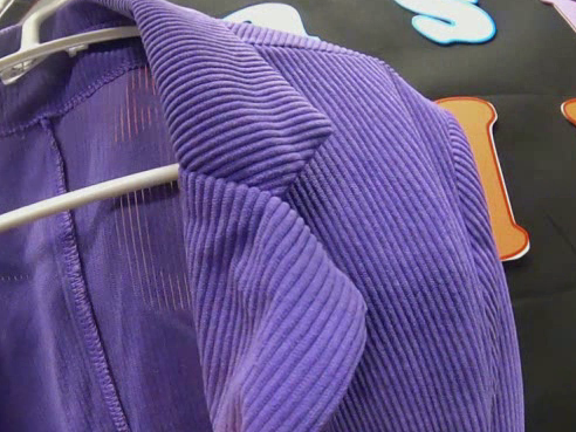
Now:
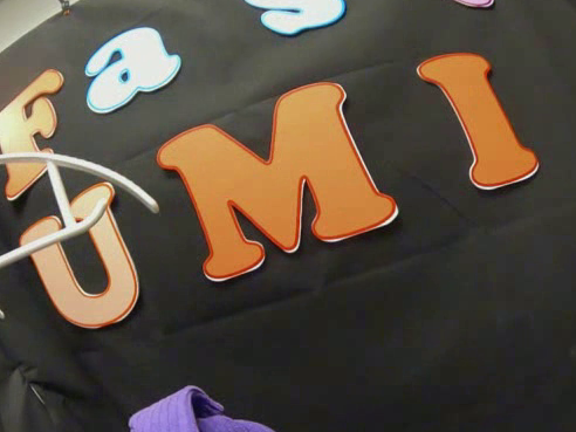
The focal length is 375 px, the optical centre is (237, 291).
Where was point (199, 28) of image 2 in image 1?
[344, 17]
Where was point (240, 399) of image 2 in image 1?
hidden
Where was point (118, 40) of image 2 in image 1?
[251, 11]
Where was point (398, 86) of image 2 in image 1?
[543, 119]
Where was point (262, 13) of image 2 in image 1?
[413, 16]
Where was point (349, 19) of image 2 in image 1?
[499, 41]
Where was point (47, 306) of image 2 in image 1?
hidden
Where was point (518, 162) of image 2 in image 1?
out of view
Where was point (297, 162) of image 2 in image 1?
hidden
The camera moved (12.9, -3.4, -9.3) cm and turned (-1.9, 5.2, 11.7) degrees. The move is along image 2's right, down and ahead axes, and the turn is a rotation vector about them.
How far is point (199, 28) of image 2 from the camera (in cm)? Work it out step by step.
Match in image 1: (344, 17)
Lens distortion: too large to triangulate
Depth by eye ≈ 64.5 cm
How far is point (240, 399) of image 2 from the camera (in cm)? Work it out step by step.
Match in image 1: hidden, so can't triangulate
Depth by eye ≈ 76.5 cm
